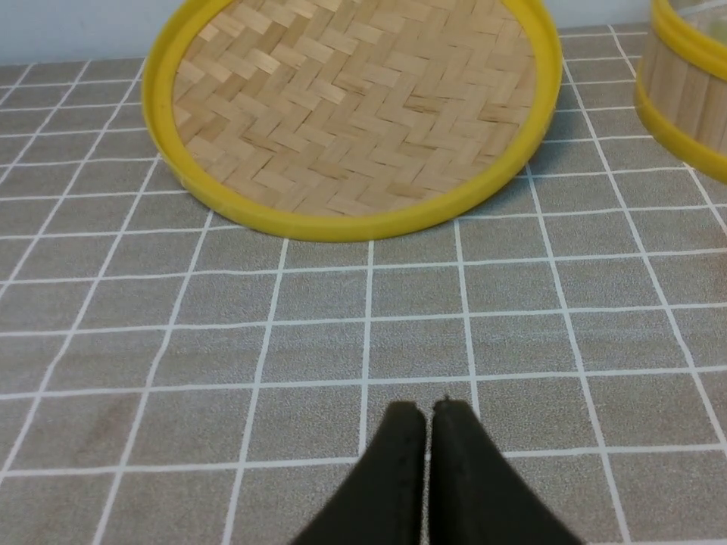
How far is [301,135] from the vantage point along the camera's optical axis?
0.41 m

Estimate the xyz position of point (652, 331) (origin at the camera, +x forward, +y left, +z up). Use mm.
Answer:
(306, -133, -27)

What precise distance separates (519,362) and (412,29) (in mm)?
247

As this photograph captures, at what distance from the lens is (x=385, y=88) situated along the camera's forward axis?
418 mm

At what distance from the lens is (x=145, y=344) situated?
0.33m

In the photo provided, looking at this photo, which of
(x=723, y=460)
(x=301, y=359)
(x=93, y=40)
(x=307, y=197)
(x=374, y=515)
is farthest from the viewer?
(x=93, y=40)

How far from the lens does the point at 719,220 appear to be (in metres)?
0.36

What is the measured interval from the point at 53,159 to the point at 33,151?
0.067 feet

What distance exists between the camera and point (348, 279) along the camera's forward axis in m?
0.35

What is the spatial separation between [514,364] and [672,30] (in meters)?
0.23

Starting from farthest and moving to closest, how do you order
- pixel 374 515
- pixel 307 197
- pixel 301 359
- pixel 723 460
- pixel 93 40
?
pixel 93 40 > pixel 307 197 > pixel 301 359 > pixel 723 460 > pixel 374 515

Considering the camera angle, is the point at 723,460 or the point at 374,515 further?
the point at 723,460

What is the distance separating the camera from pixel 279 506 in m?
0.26

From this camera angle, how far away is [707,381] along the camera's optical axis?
0.924ft

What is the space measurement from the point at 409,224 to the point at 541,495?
167 millimetres

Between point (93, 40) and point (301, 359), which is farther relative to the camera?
point (93, 40)

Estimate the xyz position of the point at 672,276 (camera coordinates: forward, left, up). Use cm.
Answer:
(33.1, -15.4, -0.2)

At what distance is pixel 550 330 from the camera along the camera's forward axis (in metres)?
0.31

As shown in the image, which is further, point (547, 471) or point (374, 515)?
point (547, 471)

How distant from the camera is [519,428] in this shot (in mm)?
272

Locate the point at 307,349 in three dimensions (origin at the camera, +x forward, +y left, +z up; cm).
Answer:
(31.5, 2.5, -3.5)

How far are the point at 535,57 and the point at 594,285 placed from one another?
6.64 inches

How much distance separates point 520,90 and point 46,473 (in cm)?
32.2
